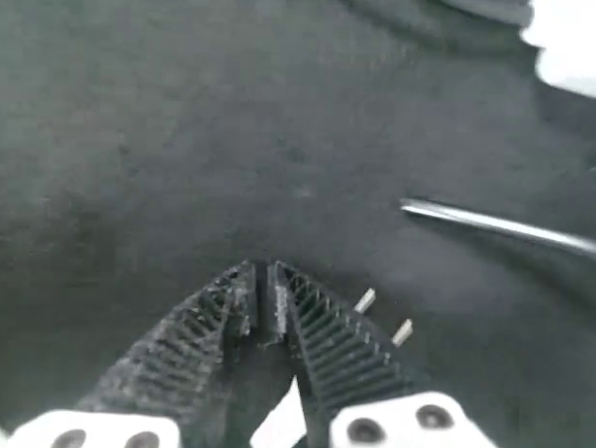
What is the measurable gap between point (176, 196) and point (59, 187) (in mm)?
32

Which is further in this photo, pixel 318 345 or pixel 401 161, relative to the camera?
pixel 401 161

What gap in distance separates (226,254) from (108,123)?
0.157 ft

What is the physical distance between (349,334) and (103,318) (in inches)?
2.76

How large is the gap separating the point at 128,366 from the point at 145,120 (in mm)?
65

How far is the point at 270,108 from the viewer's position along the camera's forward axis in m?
0.12

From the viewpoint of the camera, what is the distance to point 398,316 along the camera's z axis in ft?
0.41

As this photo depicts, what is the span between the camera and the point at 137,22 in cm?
11.9

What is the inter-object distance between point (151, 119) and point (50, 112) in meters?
0.03

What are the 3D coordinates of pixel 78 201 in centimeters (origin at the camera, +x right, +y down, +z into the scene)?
(-6.0, -0.6, 12.1)

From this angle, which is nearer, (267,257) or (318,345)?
(318,345)

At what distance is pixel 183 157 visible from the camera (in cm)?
12.1

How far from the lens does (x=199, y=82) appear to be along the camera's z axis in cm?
12.0

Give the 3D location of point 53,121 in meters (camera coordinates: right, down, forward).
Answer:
(-0.066, -0.028, 0.120)

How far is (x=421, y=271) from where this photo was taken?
12.3cm

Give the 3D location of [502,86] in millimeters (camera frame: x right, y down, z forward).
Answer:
(56, -37, 121)

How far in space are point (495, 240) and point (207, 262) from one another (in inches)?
3.15

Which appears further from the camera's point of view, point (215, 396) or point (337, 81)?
point (337, 81)

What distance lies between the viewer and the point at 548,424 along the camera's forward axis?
0.413 ft

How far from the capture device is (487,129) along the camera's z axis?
12.1 centimetres

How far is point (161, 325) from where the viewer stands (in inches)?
4.02
